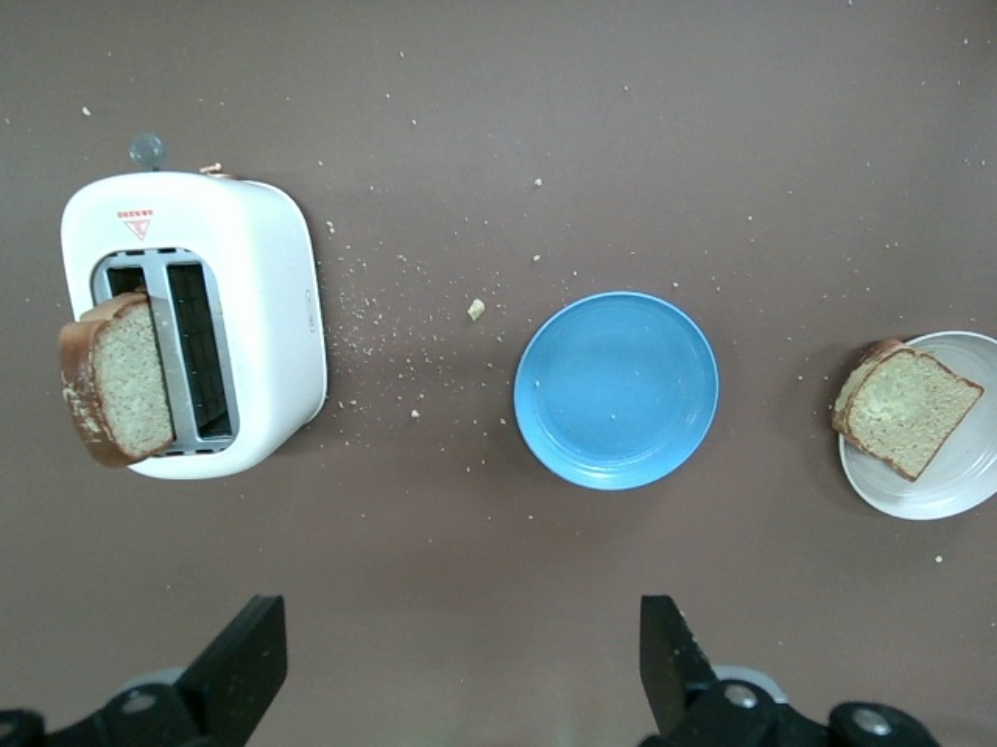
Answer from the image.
[request] Hit the toaster from its left side, as seen in the image: would it move toward the picture's middle?
[reply] yes
[request] Which image direction, right or left, takes a centred tool away from the toaster?
[reply] right
